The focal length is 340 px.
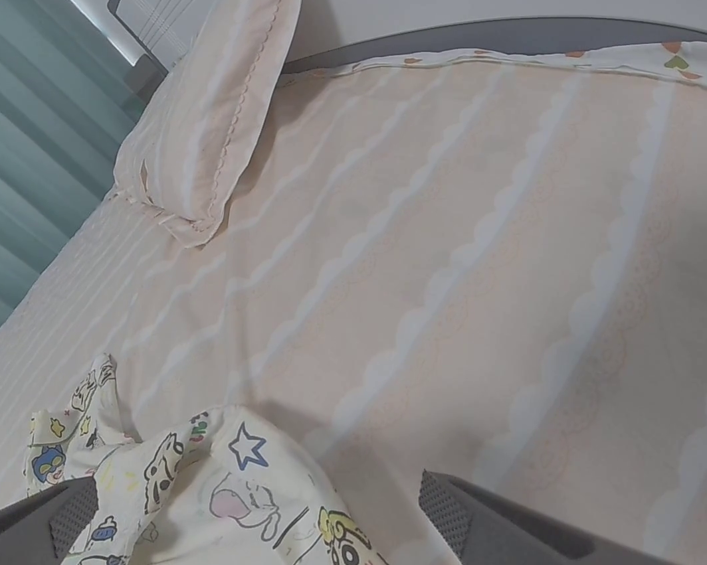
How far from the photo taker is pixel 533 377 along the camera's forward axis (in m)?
0.16

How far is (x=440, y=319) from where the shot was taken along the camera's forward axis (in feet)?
0.64

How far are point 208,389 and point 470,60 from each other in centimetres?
41.9

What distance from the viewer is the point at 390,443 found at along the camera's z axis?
0.16m

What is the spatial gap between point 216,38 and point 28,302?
37.15 inches

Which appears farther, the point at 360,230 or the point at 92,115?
the point at 92,115

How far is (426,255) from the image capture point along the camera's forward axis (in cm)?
22.8

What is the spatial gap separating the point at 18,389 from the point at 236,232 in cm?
51.2

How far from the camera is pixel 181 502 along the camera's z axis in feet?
0.49

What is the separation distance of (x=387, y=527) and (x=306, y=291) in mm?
163

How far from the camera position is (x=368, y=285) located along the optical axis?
0.23 meters

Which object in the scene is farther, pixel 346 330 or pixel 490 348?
pixel 346 330

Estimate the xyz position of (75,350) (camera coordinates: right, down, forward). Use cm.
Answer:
(-37.7, 9.1, 36.3)

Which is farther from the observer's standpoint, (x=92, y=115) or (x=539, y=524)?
(x=92, y=115)

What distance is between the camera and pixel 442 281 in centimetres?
21.1

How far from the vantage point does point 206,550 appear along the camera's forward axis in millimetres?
141

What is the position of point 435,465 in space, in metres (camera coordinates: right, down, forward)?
(0.041, 0.081, 0.149)

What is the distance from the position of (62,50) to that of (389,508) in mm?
1694

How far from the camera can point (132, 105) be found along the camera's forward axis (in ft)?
3.91

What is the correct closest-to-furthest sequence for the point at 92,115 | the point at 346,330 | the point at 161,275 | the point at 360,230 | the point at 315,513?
the point at 315,513, the point at 346,330, the point at 360,230, the point at 161,275, the point at 92,115

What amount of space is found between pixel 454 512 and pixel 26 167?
5.213 feet

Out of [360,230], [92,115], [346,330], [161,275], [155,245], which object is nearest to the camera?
[346,330]

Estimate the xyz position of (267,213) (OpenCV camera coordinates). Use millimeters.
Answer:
(-86, -72, 344)
